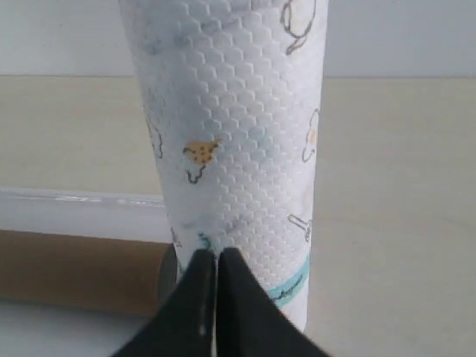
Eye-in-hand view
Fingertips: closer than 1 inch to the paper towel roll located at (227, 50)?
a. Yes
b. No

b

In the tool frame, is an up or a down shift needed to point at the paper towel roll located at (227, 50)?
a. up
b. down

a

